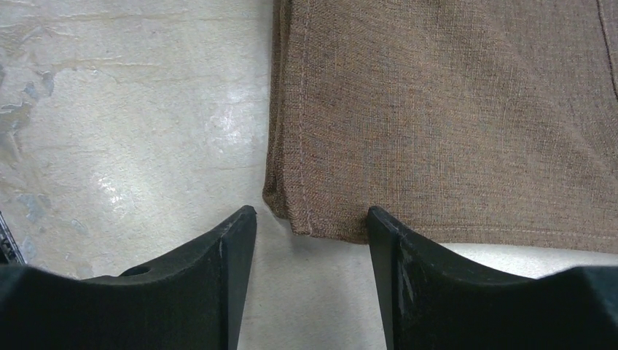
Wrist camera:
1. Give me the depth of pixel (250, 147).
The depth is 15.7 cm.
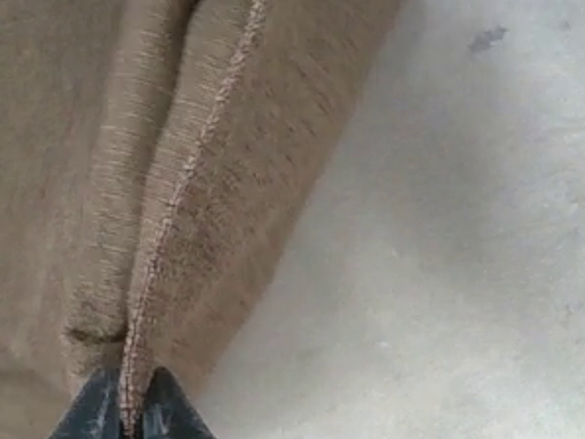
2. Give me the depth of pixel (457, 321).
The depth is 25.5 cm.
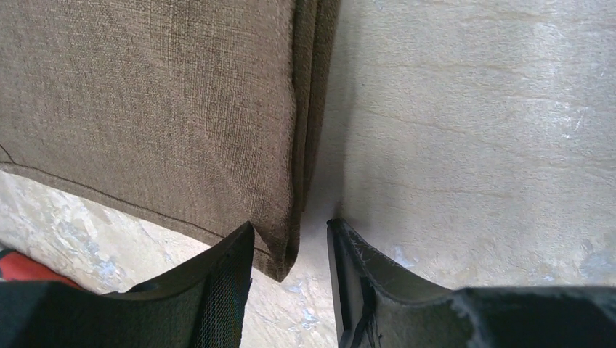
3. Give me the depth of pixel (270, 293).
The depth is 18.8 cm.
